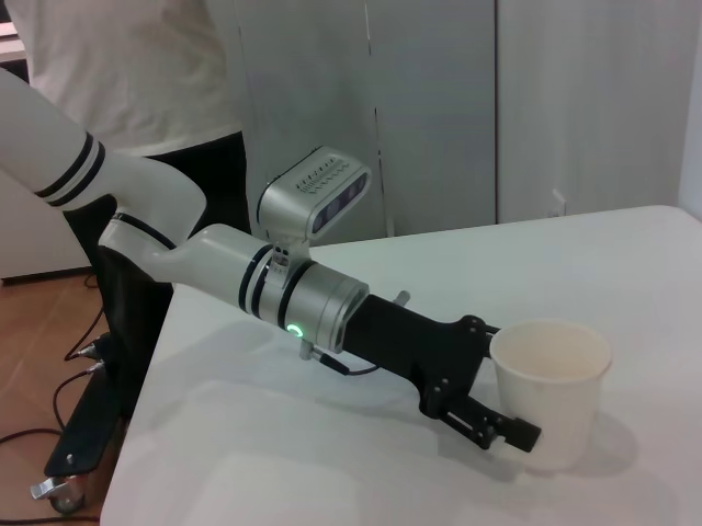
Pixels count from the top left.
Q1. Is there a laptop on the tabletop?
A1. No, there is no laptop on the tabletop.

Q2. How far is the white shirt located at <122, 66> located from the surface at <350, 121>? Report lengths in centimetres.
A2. ~102.6 cm.

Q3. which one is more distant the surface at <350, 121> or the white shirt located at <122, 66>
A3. The surface at <350, 121>.

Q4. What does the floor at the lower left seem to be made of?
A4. Brown tile or wood

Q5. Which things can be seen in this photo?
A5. Robot arm, gripper, cup, table, person, cables, grey panels

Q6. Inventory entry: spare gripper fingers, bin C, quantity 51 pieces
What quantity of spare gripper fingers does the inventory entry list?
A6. 51 pieces

